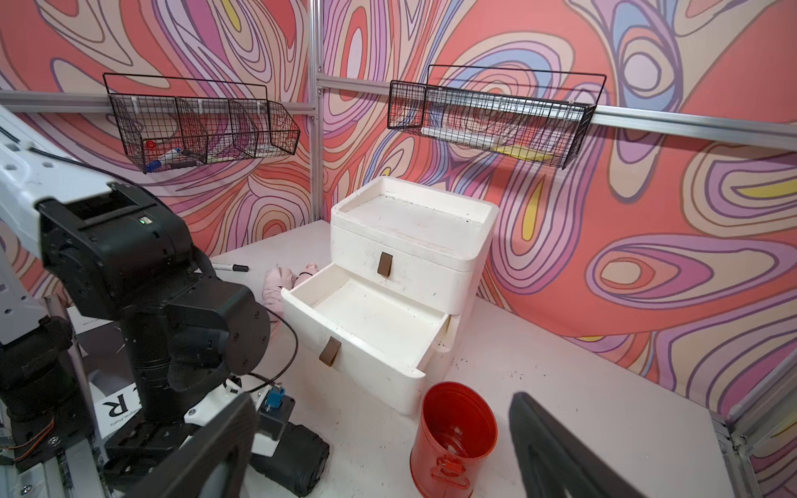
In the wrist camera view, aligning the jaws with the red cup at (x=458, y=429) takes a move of 10.8 cm to the right and 32.9 cm down.
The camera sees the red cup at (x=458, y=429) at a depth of 42.1 cm.
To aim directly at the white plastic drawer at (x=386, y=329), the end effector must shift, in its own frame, down.
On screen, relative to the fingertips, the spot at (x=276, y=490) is lower.
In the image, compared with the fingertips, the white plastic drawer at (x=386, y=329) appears higher.
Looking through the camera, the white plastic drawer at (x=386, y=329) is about 51.5 cm away.
